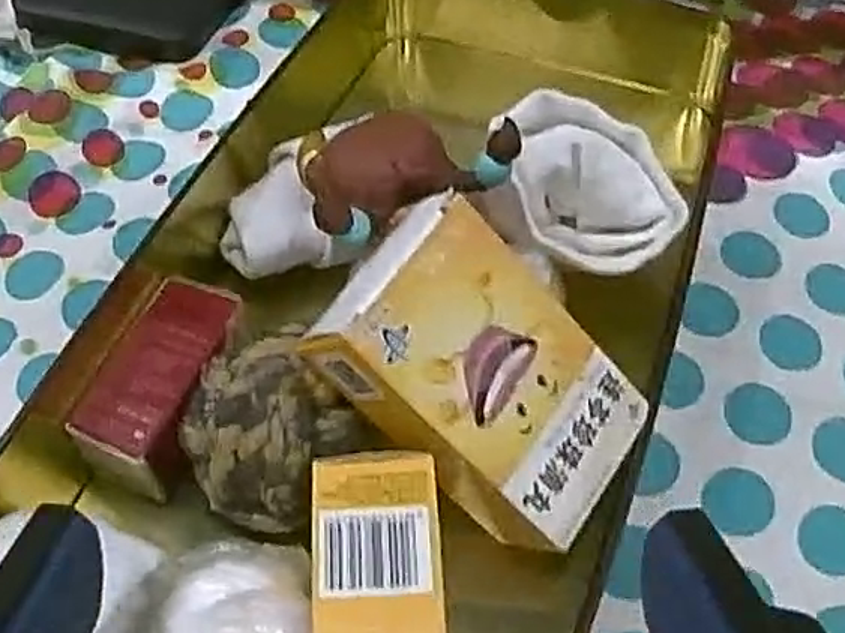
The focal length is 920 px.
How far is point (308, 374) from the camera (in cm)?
23.5
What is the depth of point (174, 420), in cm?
25.2
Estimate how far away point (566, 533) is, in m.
0.231
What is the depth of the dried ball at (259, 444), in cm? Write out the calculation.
Actual size ≈ 4.7 cm
Edge pixels: (209, 511), (314, 373)
Apparent size = √((314 − 209)² + (511 − 373)²) = 173 px
Distance = focal length × actual size ÷ apparent size = 920 × 4.7 ÷ 173 = 25.0 cm
